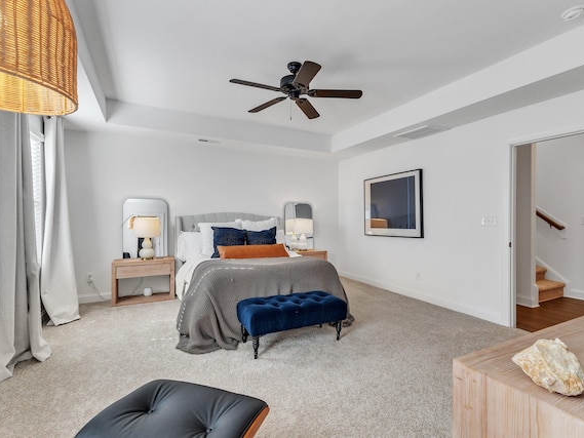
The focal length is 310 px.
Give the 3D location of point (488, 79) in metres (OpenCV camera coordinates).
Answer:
(1.88, -1.34, 2.97)

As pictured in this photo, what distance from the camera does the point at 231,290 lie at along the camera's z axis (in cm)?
288

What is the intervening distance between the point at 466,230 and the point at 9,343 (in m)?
4.53

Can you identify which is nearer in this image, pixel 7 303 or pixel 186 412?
pixel 186 412

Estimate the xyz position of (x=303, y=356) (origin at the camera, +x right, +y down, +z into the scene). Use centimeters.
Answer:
(9, 115, 260)

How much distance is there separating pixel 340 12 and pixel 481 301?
3384 mm

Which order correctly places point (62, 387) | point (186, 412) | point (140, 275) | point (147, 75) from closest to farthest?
point (186, 412)
point (62, 387)
point (147, 75)
point (140, 275)

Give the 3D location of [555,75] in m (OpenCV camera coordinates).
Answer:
(2.11, -1.15, 2.49)

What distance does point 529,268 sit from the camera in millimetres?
4205

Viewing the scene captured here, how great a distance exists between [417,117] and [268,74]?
73.2 inches

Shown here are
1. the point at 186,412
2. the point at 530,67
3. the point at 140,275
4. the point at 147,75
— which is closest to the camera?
the point at 186,412

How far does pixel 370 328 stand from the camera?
10.6 feet

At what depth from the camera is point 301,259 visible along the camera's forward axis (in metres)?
3.56

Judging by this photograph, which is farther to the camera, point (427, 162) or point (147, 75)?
point (427, 162)

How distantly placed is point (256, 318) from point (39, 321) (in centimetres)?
176

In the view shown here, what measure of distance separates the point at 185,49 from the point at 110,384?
2697 mm

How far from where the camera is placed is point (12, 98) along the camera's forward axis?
93 cm

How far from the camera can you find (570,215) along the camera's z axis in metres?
4.55

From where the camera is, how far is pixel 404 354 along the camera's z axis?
2627 mm

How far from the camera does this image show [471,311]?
3.73 m

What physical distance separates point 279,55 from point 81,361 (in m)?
3.06

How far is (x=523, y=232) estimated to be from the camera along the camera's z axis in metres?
4.28

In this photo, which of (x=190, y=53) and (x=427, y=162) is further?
(x=427, y=162)
